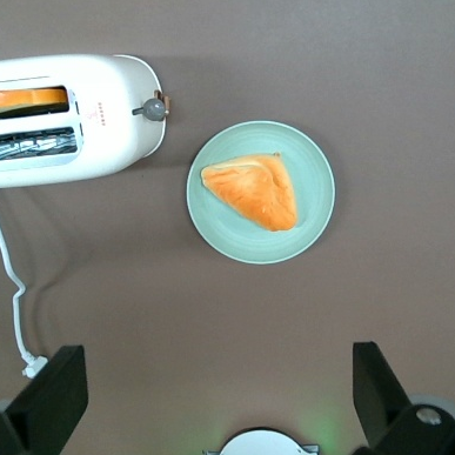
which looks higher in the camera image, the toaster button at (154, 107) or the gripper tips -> the toaster button at (154, 107)
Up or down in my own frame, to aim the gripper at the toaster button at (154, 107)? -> up
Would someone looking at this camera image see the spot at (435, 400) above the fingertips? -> no
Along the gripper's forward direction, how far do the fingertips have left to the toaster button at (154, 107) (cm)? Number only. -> 34.4
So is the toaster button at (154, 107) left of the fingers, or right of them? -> left
